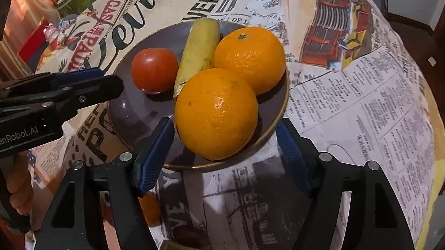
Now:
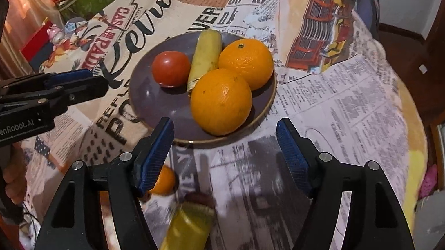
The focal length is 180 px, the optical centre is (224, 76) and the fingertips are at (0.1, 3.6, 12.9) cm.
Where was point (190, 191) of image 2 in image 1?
[180, 224]
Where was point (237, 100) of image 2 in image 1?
[237, 108]
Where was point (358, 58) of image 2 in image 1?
[382, 52]
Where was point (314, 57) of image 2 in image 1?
[333, 49]
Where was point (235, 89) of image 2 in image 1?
[234, 93]
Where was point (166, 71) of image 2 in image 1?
[147, 73]
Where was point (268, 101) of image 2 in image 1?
[280, 109]
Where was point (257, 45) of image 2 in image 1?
[263, 35]
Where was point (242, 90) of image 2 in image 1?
[244, 95]
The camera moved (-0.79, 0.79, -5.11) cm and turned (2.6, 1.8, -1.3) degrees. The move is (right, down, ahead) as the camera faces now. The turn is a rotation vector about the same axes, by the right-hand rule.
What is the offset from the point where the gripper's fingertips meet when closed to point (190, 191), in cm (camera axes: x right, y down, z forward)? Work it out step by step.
Match in image 1: (180, 224)
Lens distortion: too large to triangulate
Depth ≈ 14.9 cm
Right of the camera ≈ -3.3 cm
Down from the camera ≈ 11.3 cm
From the fingertips = (right, down, depth) - fingertips = (-3.3, 11.3, 14.9) - (0.1, 3.6, 12.9) = (-3.4, 7.7, 2.0) cm
If I closed now, would that point be between the fingertips? no
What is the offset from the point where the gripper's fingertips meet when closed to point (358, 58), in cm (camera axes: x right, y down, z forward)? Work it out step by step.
Match in image 1: (382, 52)
Lens distortion: too large to triangulate
Depth ≈ 23.0 cm
Right of the camera ≈ 21.7 cm
Down from the camera ≈ -2.9 cm
From the fingertips = (right, down, depth) - fingertips = (21.7, -2.9, 23.0) - (0.1, 3.6, 12.9) = (21.6, -6.5, 10.1) cm
If I closed now, would that point be between the fingertips? no
